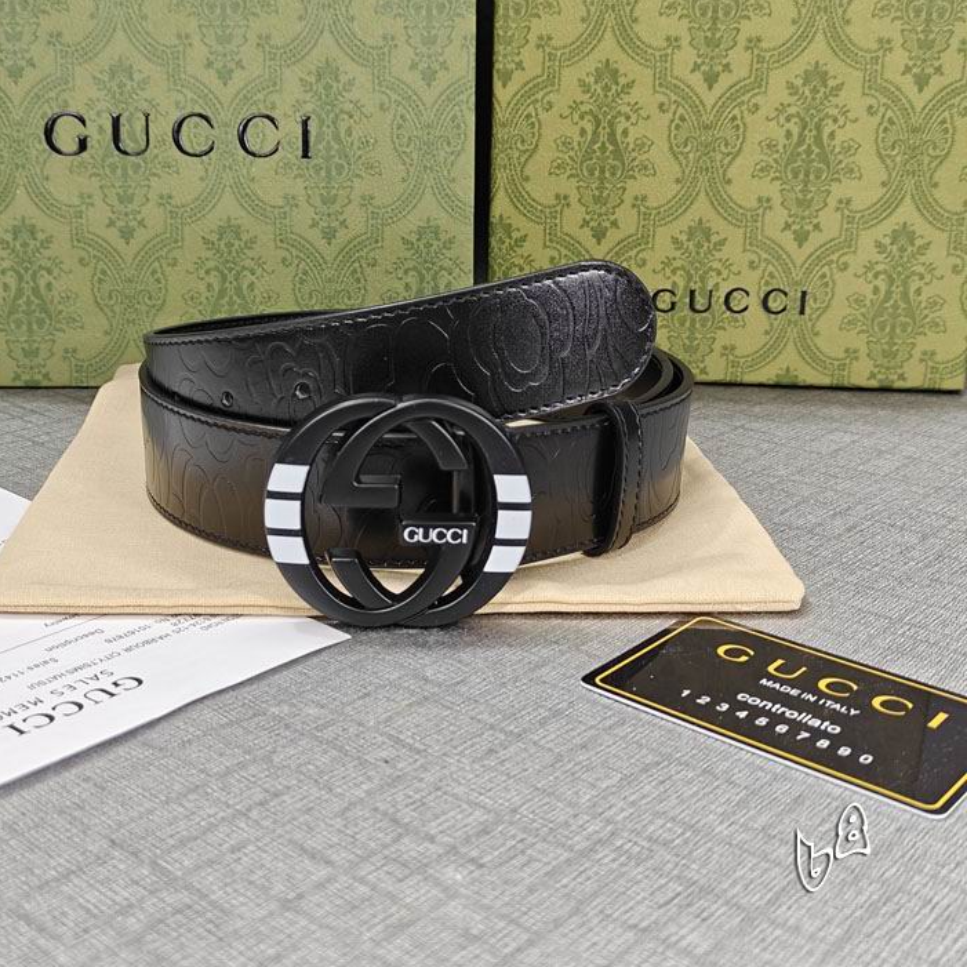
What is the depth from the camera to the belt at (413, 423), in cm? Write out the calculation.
Edges: (149, 498), (690, 416)
True size across the line of sight: about 16.5 cm
Apparent size = sqrt((690 - 149)^2 + (498 - 416)^2) = 547 px
Focal length: about 1400 px
Distance from the camera = focal length * true size / apparent size = 1400 * 16.5 / 547 = 42.2 cm
